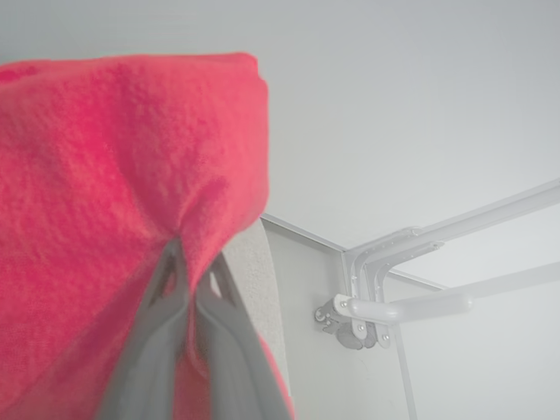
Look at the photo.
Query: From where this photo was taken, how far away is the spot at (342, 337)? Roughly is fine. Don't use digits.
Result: Eighty-two centimetres
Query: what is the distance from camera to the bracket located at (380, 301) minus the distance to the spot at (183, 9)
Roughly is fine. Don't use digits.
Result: Forty-seven centimetres
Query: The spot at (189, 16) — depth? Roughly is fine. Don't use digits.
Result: Forty-two centimetres
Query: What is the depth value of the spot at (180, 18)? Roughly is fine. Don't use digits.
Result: Forty-two centimetres
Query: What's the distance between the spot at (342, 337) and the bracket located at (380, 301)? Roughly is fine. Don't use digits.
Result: Twelve centimetres
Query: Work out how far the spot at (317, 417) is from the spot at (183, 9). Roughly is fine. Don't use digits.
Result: Seventy centimetres
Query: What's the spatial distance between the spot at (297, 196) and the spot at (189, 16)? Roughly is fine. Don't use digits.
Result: Forty centimetres
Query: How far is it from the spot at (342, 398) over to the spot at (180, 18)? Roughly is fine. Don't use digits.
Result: Seventy-three centimetres
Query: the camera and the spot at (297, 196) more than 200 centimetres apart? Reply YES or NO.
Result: NO
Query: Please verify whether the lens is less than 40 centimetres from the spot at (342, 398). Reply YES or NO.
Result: NO
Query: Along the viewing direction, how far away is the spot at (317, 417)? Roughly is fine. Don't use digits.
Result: Seventy centimetres
